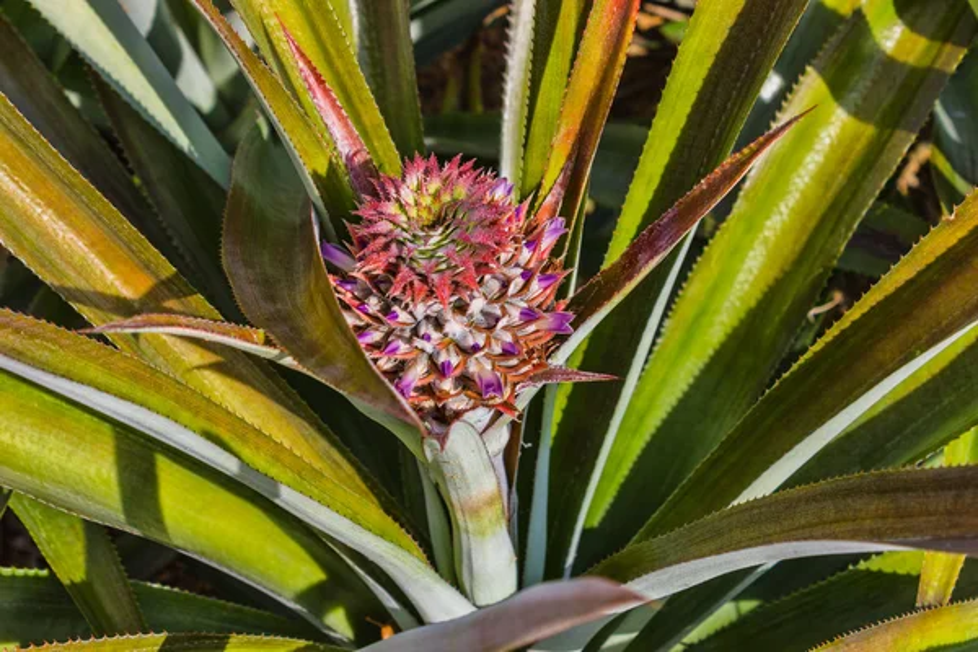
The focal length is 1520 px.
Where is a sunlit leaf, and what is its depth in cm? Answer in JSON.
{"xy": [299, 286], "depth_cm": 46.5}
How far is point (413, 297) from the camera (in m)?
0.46
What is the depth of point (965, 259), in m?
0.51
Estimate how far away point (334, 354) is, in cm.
42.3
